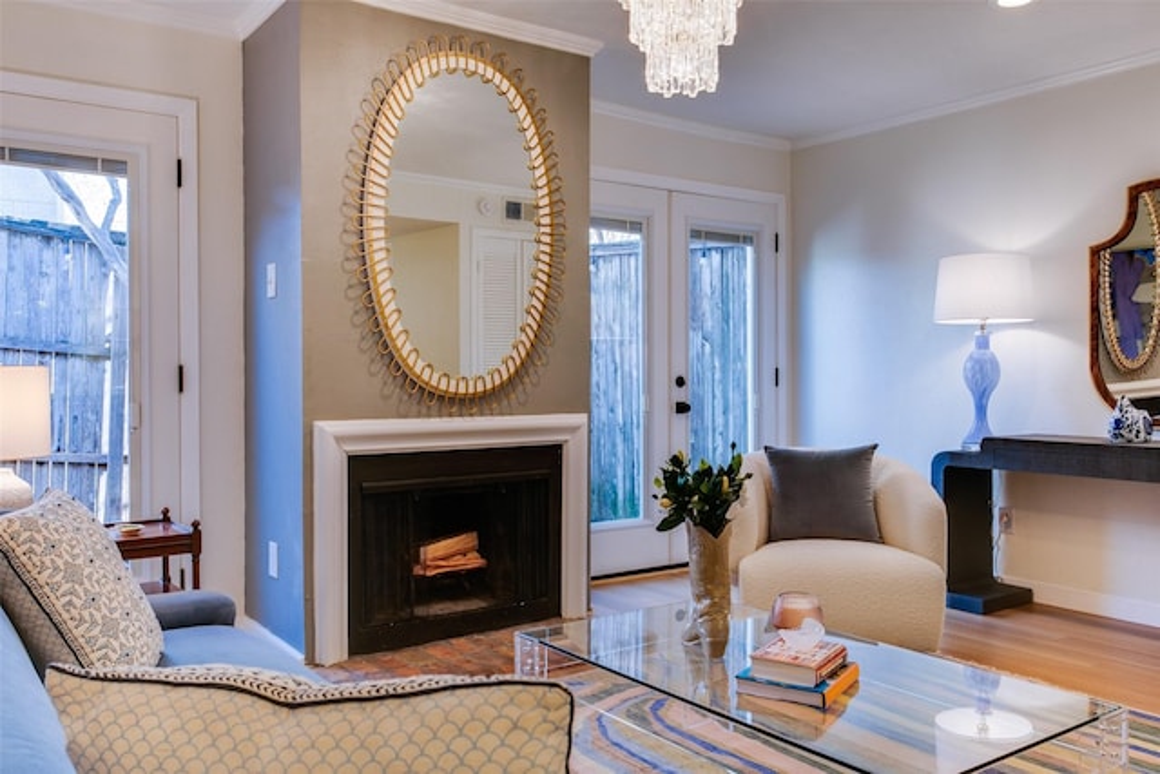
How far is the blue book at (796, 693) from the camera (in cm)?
214.1
